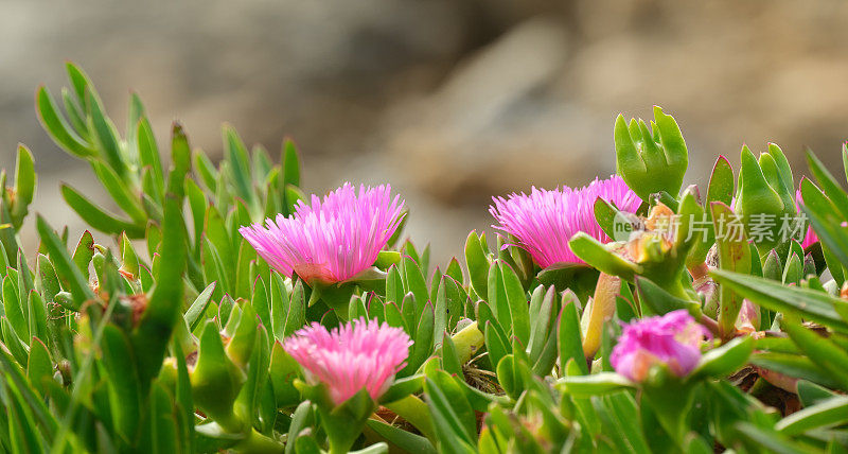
(1) Estimate how far from the lens the pink bud located at 351,356 is. Give it in centimeters.
Solution: I'd say 36.3 centimetres.
(2) How far would I have to move to get from the pink bud located at 351,356 to the ice plant located at 330,233 in a straight line? Give it in centimeters.
Solution: It's about 8.4 centimetres.
